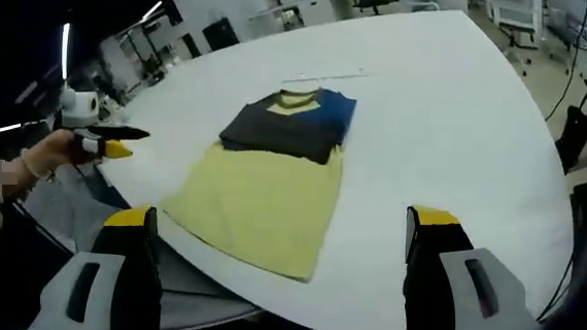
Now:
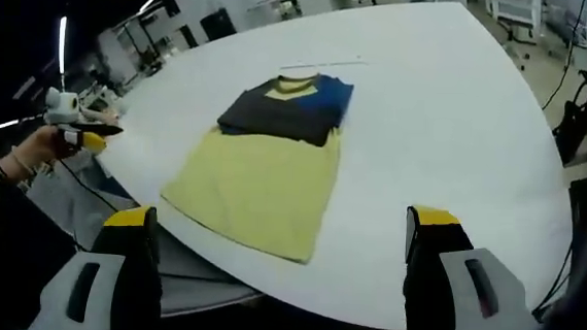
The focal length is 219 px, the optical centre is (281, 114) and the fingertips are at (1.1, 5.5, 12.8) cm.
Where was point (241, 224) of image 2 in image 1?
[243, 241]
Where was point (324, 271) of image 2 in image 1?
[327, 289]
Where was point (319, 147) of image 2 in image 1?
[322, 165]
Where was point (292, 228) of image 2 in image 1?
[295, 245]
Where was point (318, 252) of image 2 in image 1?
[320, 269]
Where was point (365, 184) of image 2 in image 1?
[367, 201]
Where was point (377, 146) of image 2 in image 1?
[380, 163]
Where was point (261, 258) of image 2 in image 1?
[262, 276]
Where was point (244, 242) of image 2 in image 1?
[246, 260]
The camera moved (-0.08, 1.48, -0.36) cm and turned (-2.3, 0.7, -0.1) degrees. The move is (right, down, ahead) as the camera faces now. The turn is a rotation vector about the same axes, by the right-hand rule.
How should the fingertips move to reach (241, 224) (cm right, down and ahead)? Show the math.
In image 1: (243, 241)
Lens distortion: too large to triangulate
Depth by eye ≈ 31.5 cm
Right of the camera ≈ -6.4 cm
Down from the camera ≈ 17.7 cm
From the fingertips = (right, down, depth) − fingertips = (-6.4, 17.7, 31.5) − (1.1, 5.5, 12.8) = (-7.5, 12.2, 18.7) cm
Between the fingers? no
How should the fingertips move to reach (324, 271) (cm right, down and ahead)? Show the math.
In image 1: (327, 289)
Lens distortion: too large to triangulate
Depth by eye ≈ 21.7 cm
Right of the camera ≈ 5.5 cm
Down from the camera ≈ 19.7 cm
From the fingertips = (right, down, depth) − fingertips = (5.5, 19.7, 21.7) − (1.1, 5.5, 12.8) = (4.4, 14.2, 8.9) cm
Between the fingers? no
